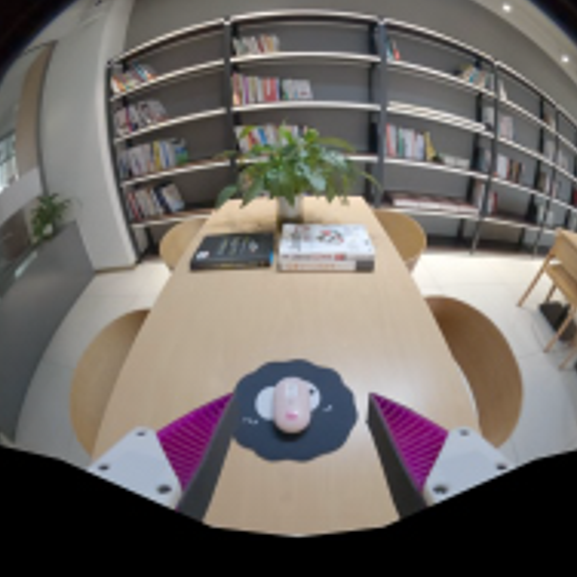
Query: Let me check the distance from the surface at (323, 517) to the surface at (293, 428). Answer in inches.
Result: Around 6.0 inches.
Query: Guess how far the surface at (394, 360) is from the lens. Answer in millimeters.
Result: The camera is 483 millimeters from the surface at (394, 360).
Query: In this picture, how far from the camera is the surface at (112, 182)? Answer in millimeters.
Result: Close to 1836 millimeters.
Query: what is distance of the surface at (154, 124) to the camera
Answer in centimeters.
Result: It's about 163.7 centimeters away.
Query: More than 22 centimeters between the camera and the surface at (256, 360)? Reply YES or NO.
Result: YES
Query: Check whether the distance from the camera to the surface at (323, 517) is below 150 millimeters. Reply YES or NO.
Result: NO
